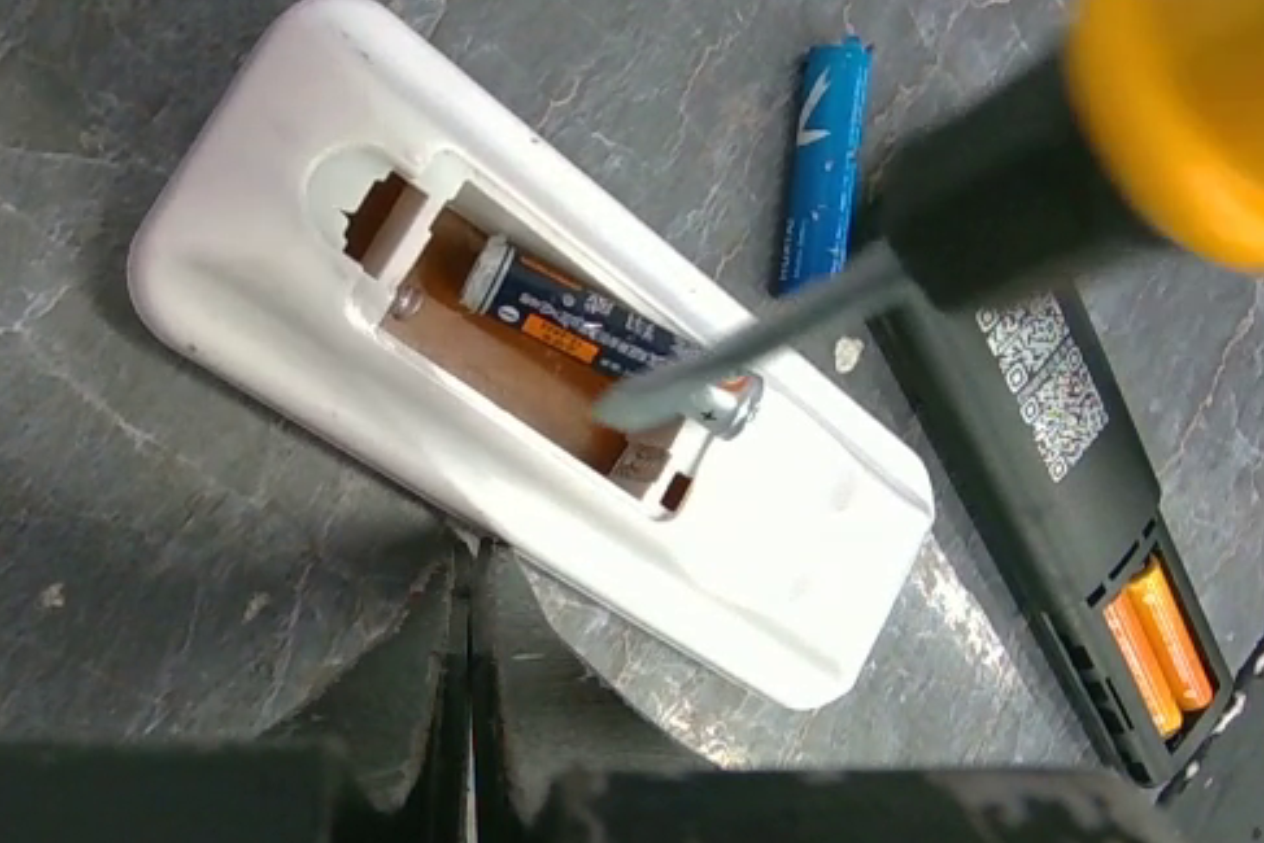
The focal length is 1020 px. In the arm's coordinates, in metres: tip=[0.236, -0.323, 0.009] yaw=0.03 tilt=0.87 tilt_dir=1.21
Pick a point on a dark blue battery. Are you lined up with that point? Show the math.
Dark blue battery: at (559, 317)
Going straight down, the gripper lands at: (456, 568)
Offset right in the picture ≈ 0.006 m
Offset up in the picture ≈ 0.037 m
Picture right, in the arm's axes = (cos(yaw), sin(yaw)) = (cos(0.03), sin(0.03)) = (1.000, 0.030)
Picture up, in the arm's axes = (-sin(yaw), cos(yaw)) = (-0.030, 1.000)
Move = offset right * picture right + offset up * picture up = 0.006 * (1.000, 0.030) + 0.037 * (-0.030, 1.000) = (0.005, 0.037) m
Target = tip + move = (0.236, -0.323) + (0.005, 0.037) = (0.241, -0.286) m
Distance to move = sqrt(0.005^2 + 0.037^2) = 0.037 m
Lined up (within 0.02 m)? 0.037 >= 0.02, so no
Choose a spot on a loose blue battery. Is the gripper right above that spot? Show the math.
Loose blue battery: at (829, 162)
Going straight down, the gripper lands at: (456, 568)
Offset right in the picture ≈ 0.062 m
Offset up in the picture ≈ 0.063 m
Picture right, in the arm's axes = (cos(yaw), sin(yaw)) = (cos(0.03), sin(0.03)) = (1.000, 0.030)
Picture up, in the arm's axes = (-sin(yaw), cos(yaw)) = (-0.030, 1.000)
Move = offset right * picture right + offset up * picture up = 0.062 * (1.000, 0.030) + 0.063 * (-0.030, 1.000) = (0.060, 0.065) m
Target = tip + move = (0.236, -0.323) + (0.060, 0.065) = (0.296, -0.258) m
Distance to move = sqrt(0.060^2 + 0.065^2) = 0.088 m
Lined up (within 0.02 m)? 0.088 >= 0.02, so no
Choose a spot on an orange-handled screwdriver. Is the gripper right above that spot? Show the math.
Orange-handled screwdriver: at (1195, 76)
Going straight down, the gripper lands at: (456, 568)
Offset right in the picture ≈ -0.009 m, ignoring height (the point only appears right of the landing spot because of the viewpoint)
Offset up in the picture ≈ 0.044 m
Picture right, in the arm's axes = (cos(yaw), sin(yaw)) = (cos(0.03), sin(0.03)) = (1.000, 0.030)
Picture up, in the arm's axes = (-sin(yaw), cos(yaw)) = (-0.030, 1.000)
Move = offset right * picture right + offset up * picture up = -0.009 * (1.000, 0.030) + 0.044 * (-0.030, 1.000) = (-0.010, 0.044) m
Target = tip + move = (0.236, -0.323) + (-0.010, 0.044) = (0.226, -0.279) m
Distance to move = sqrt((-0.010)^2 + 0.044^2) = 0.045 m
Lined up (within 0.02 m)? 0.045 >= 0.02, so no
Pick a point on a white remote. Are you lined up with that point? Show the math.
White remote: at (289, 258)
Going straight down, the gripper lands at: (456, 568)
Offset right in the picture ≈ -0.030 m
Offset up in the picture ≈ 0.043 m
Picture right, in the arm's axes = (cos(yaw), sin(yaw)) = (cos(0.03), sin(0.03)) = (1.000, 0.030)
Picture up, in the arm's axes = (-sin(yaw), cos(yaw)) = (-0.030, 1.000)
Move = offset right * picture right + offset up * picture up = -0.030 * (1.000, 0.030) + 0.043 * (-0.030, 1.000) = (-0.031, 0.042) m
Target = tip + move = (0.236, -0.323) + (-0.031, 0.042) = (0.205, -0.281) m
Distance to move = sqrt((-0.031)^2 + 0.042^2) = 0.052 m
Lined up (within 0.02 m)? 0.052 >= 0.02, so no
